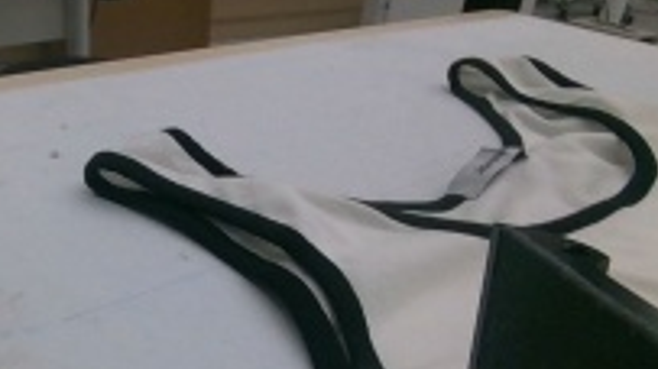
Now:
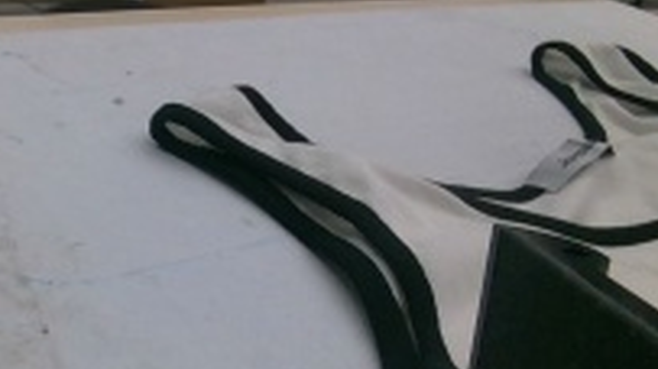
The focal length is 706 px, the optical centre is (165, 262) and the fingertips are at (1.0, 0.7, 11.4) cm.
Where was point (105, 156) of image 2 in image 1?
[43, 209]
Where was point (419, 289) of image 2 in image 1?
[348, 303]
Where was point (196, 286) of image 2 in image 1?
[134, 322]
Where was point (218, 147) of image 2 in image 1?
[151, 188]
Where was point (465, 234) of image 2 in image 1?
[390, 247]
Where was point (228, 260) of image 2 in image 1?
[165, 295]
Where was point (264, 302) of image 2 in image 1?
[201, 331]
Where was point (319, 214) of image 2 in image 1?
[250, 242]
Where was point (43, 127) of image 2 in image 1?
out of view
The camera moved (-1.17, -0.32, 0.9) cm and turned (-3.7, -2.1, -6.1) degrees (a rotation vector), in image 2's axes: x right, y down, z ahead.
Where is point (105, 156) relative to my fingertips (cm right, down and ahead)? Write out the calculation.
In image 1: (43, 209)
Lens distortion: small
Without the rotation = (43, 209) rotated by (3.7, 2.1, 6.1) degrees = (77, 152)
Disparity in x = 77 − 105 = -28 px
Pixels from centre = 77 − 165 = -88 px
Depth = (focal length × move right − pixels from centre × move ahead) / disparity = (706 × (-1.17) − (-88) × 0.9) / (-28) = (-826.02 − (-79.2)) / (-28) = -746.82 / (-28) = 26.7 cm
Right of the camera = (x − centre x) × depth / focal length = (105 − 165) × 26.7 / 706 = -2.3 cm
Down from the camera = (y − centre y) × depth / focal length = (156 − 262) × 26.7 / 706 = -4.0 cm
From the fingertips = (right, down, depth) − fingertips = (-2.3, -4.0, 26.7) − (1.0, 0.7, 11.4) = (-3.3, -4.7, 15.3) cm
Would closing now pinch that exact spot? no
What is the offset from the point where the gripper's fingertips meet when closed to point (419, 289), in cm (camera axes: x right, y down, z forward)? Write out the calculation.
In image 1: (348, 303)
Lens distortion: small
Without the rotation = (348, 303) rotated by (3.7, 2.1, 6.1) degrees = (372, 278)
Disparity in x = 372 − 419 = -47 px
Pixels from centre = 372 − 165 = 207 px
Depth = (focal length × move right − pixels from centre × move ahead) / disparity = (706 × (-1.17) − 207 × 0.9) / (-47) = (-826.02 − 186.3) / (-47) = -1012.32 / (-47) = 21.5 cm
Right of the camera = (x − centre x) × depth / focal length = (419 − 165) × 21.5 / 706 = 7.7 cm
Down from the camera = (y − centre y) × depth / focal length = (289 − 262) × 21.5 / 706 = 0.8 cm
From the fingertips = (right, down, depth) − fingertips = (7.7, 0.8, 21.5) − (1.0, 0.7, 11.4) = (6.7, 0.1, 10.1) cm
Would closing now pinch that exact spot? no
